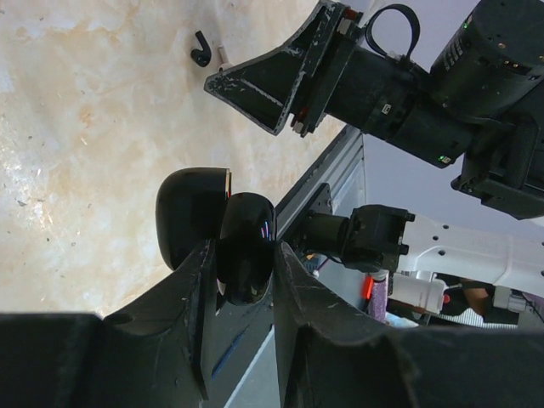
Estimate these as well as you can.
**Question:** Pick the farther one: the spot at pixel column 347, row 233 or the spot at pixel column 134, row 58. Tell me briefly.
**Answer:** The spot at pixel column 347, row 233 sits farther back.

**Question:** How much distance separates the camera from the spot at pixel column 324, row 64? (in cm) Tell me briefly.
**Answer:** I'd estimate 26.9 cm.

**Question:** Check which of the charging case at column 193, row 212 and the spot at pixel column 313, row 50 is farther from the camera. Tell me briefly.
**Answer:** Looks like the spot at pixel column 313, row 50.

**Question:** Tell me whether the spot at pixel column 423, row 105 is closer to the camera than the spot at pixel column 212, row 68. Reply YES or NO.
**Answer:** YES.

